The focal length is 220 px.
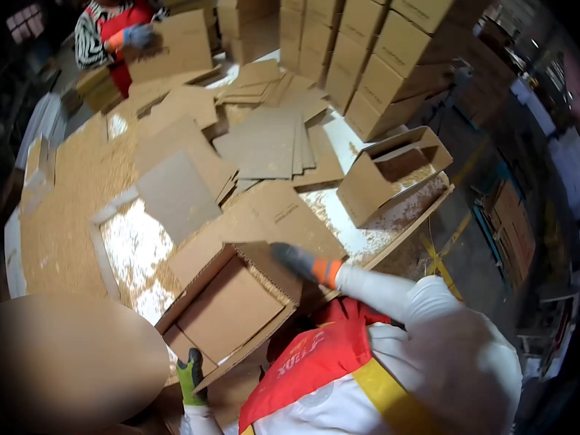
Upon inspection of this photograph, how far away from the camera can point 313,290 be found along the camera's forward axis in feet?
1.938

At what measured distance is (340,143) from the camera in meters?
0.782

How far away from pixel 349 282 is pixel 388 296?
84 millimetres

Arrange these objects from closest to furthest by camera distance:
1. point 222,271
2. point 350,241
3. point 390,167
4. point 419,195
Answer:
point 222,271 → point 390,167 → point 350,241 → point 419,195

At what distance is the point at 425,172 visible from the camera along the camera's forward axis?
591 millimetres

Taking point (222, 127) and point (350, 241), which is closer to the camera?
point (350, 241)

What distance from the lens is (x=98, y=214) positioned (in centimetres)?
56.2

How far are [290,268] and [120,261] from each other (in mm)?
606

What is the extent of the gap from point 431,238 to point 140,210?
2.069 m

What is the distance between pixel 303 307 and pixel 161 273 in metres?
0.436

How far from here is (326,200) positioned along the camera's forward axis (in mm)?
705

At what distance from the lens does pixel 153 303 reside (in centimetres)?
56.4

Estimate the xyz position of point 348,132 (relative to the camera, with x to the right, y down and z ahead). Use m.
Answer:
(0.231, -0.331, 0.808)

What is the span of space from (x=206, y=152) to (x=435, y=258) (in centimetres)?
186.8

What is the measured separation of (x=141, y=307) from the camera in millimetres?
556

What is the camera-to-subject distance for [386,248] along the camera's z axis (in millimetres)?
673

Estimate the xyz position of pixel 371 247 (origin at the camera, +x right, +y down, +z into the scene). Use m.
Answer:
(0.257, 0.096, 0.668)

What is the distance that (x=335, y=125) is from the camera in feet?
2.636

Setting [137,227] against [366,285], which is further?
[137,227]

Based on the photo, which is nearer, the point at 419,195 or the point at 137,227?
the point at 137,227

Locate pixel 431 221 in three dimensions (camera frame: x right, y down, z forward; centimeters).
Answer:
(128.0, 4.3, 171.4)

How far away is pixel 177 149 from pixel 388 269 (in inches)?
60.71

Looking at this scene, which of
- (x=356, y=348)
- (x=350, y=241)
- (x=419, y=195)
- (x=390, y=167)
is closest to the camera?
(x=356, y=348)
